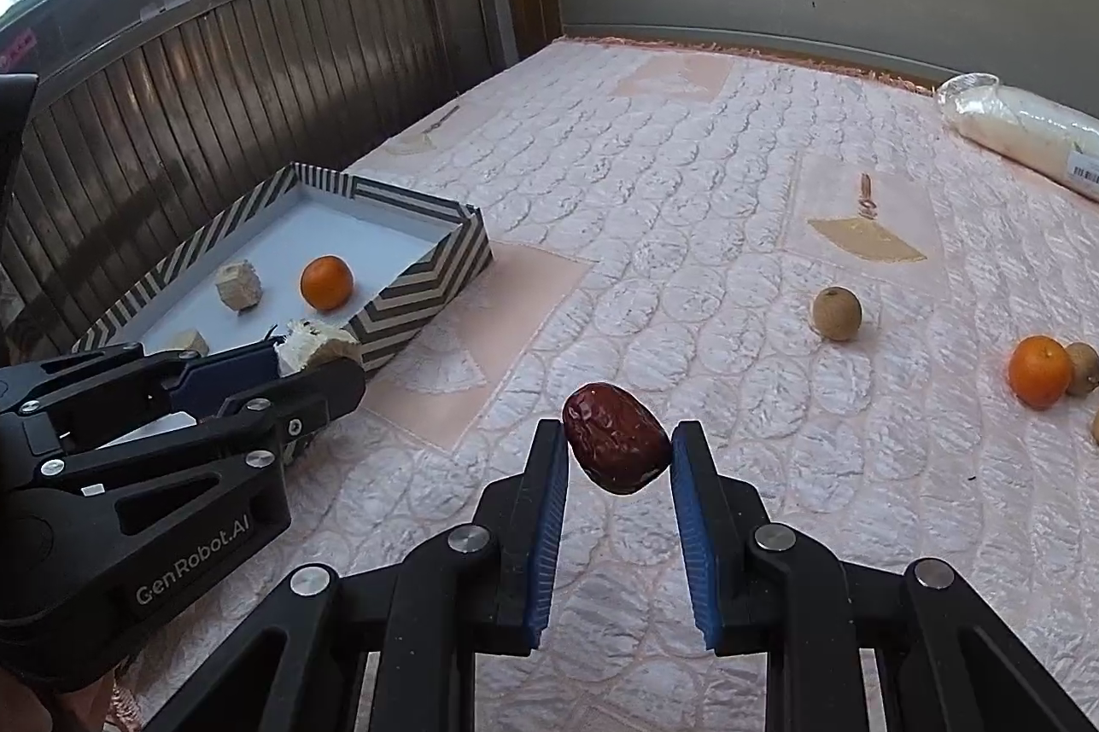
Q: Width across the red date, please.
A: 2.7 cm
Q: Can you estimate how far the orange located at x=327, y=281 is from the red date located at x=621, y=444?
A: 22.5 cm
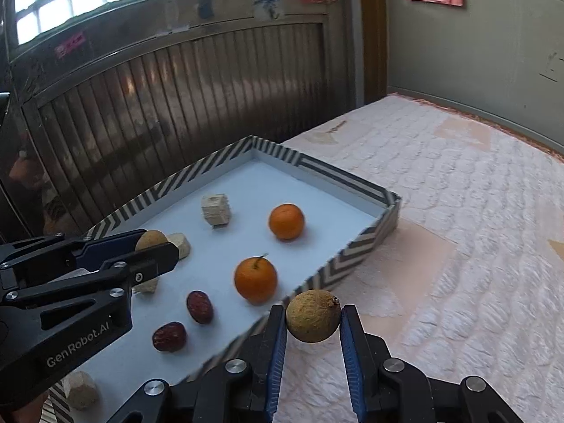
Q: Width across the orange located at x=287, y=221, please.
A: 3.1 cm
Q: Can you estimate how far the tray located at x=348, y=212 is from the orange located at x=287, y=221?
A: 7.0 cm
